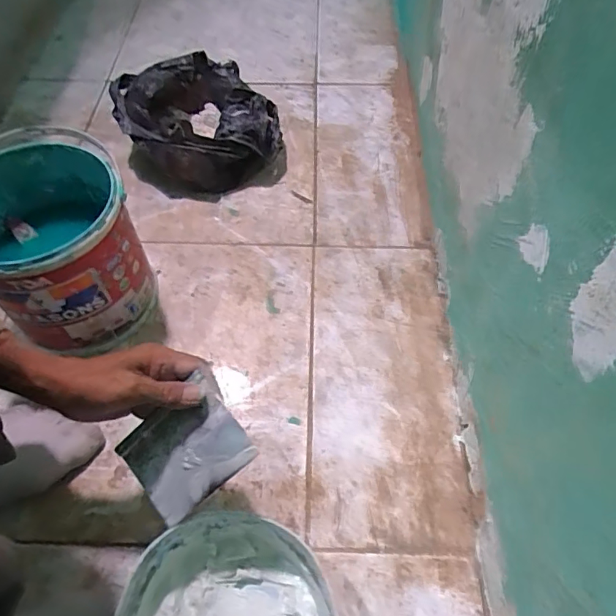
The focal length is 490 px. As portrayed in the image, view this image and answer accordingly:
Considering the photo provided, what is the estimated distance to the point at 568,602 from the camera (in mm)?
329

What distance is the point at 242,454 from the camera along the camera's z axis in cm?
42.1

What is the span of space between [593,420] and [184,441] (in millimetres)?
322

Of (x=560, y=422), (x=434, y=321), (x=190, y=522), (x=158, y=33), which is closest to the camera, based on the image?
(x=560, y=422)

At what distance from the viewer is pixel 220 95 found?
2.768ft

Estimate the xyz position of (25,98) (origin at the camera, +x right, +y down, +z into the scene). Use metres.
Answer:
(-0.581, -0.430, 1.012)

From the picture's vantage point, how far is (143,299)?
0.634m

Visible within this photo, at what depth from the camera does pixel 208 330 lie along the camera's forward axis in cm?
64.6

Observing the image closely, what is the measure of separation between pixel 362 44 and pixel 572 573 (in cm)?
104.7

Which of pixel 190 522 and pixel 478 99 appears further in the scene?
pixel 478 99

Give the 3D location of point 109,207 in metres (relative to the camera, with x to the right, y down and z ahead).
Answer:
(-0.210, -0.106, 0.520)

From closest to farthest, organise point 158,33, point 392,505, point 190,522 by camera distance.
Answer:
point 190,522 → point 392,505 → point 158,33

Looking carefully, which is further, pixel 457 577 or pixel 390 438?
pixel 390 438

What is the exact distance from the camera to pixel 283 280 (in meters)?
0.694

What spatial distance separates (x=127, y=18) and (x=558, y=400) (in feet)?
3.929

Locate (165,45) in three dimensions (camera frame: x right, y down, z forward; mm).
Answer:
(-312, -576, 1081)

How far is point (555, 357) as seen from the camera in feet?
1.170

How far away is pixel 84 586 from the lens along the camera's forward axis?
0.480 m

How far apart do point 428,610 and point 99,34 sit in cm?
120.7

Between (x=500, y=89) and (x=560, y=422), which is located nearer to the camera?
(x=560, y=422)

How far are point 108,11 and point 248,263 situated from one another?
2.880 ft

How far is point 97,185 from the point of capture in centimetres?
63.8

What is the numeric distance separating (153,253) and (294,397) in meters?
0.306
